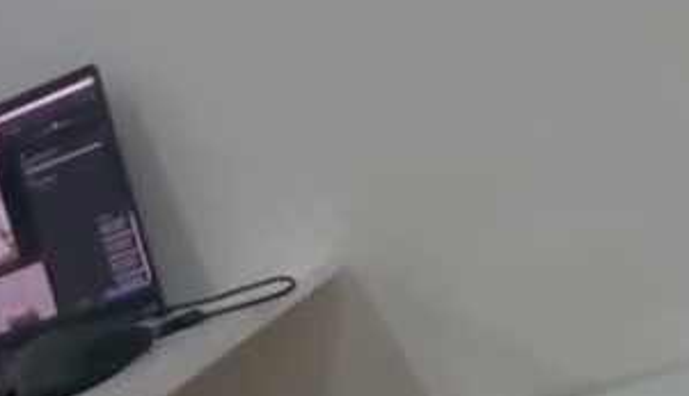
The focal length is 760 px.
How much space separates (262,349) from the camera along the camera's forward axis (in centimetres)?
81.2

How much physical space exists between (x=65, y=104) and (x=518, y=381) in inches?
20.91

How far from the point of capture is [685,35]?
61.2cm

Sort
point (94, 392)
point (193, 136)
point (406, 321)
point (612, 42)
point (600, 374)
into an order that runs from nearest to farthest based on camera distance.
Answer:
point (94, 392) → point (612, 42) → point (600, 374) → point (406, 321) → point (193, 136)

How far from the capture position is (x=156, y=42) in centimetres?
80.2

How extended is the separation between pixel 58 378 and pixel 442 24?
42.0cm

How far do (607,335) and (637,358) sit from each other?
0.118ft

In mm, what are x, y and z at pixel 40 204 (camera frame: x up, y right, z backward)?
(-9, -303, -847)

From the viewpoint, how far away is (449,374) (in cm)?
74.1

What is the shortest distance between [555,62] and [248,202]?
0.334 m

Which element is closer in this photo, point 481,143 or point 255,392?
point 481,143

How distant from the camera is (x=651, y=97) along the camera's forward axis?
2.069 feet

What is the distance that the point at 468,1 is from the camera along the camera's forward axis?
679mm

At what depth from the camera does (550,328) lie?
0.696 m

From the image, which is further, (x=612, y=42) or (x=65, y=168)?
(x=65, y=168)

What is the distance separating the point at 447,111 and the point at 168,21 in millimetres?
291

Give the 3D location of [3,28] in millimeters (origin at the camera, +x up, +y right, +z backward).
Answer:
(170, -338, -865)

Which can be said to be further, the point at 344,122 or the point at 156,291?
the point at 156,291

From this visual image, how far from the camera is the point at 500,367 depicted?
72.1cm

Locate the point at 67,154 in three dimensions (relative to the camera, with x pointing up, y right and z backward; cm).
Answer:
(4.1, -27.0, -83.2)

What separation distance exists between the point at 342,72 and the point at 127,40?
0.227 m

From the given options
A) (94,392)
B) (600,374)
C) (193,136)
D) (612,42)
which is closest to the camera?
(94,392)

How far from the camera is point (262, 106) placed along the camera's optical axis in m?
0.770
